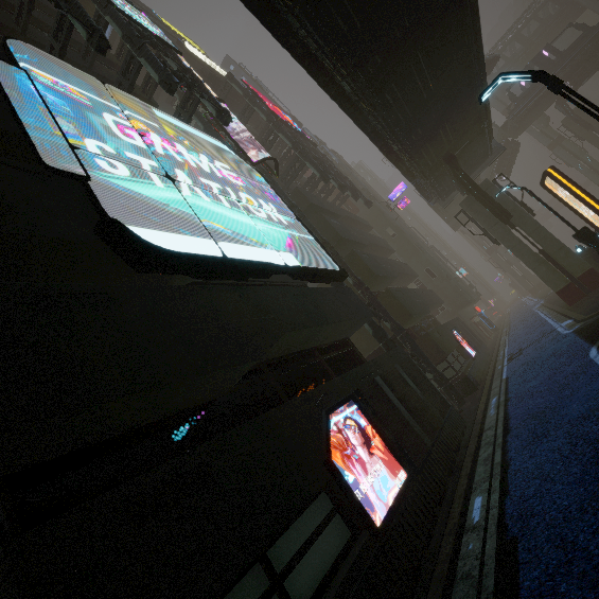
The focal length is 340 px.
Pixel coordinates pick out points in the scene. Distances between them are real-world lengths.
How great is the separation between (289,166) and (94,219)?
1894 cm

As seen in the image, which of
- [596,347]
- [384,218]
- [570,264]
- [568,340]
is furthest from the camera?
[384,218]

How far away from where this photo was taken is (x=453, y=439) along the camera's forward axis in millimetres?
10058

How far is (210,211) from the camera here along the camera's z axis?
938cm

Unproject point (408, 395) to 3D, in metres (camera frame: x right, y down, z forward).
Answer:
(3.25, 2.90, 10.12)

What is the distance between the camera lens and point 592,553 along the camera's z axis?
147 inches

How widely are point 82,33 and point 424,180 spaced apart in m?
19.3

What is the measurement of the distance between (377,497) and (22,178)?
8.50 metres

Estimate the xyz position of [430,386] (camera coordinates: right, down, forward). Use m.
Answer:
(4.62, 3.08, 11.95)

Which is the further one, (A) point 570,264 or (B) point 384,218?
(B) point 384,218

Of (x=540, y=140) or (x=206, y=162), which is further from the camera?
(x=540, y=140)

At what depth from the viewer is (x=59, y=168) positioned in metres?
6.56

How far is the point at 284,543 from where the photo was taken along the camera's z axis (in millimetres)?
4739

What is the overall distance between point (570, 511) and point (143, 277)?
27.5 ft

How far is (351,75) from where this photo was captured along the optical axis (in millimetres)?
11418

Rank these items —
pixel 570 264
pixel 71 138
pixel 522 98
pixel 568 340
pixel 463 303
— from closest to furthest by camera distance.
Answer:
pixel 71 138
pixel 568 340
pixel 570 264
pixel 463 303
pixel 522 98

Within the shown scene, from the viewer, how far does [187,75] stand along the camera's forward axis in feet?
48.3

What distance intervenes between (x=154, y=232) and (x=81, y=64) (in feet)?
42.3

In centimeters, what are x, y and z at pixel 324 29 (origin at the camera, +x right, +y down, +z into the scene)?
(68, -741, 957)

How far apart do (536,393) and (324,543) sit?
819cm

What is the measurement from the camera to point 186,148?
38.1ft

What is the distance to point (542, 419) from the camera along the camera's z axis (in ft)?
26.4

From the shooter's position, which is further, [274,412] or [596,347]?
[596,347]
